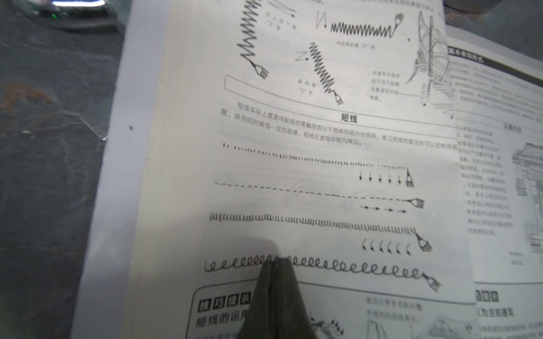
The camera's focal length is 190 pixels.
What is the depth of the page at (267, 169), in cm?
11.0
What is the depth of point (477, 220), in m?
0.119
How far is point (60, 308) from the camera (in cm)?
7.7
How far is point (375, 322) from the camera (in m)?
0.095
